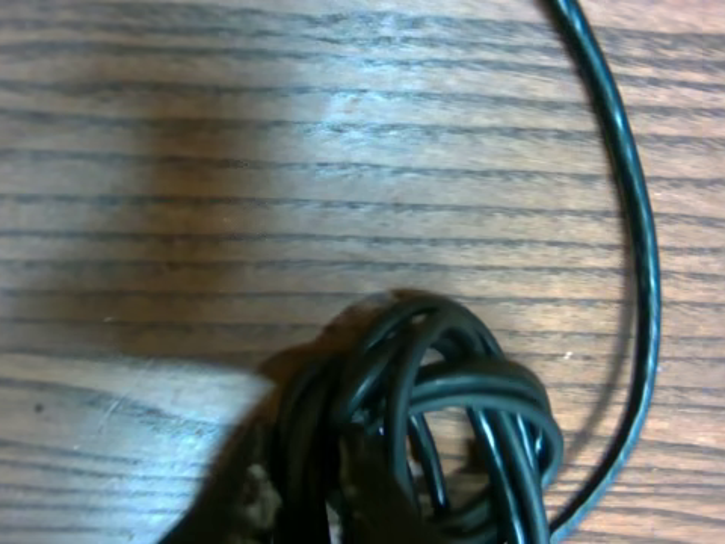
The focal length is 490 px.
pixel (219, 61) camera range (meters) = 0.09
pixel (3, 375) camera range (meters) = 0.10
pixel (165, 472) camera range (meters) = 0.11
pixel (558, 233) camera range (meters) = 0.12
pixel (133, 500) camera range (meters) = 0.11
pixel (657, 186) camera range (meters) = 0.12
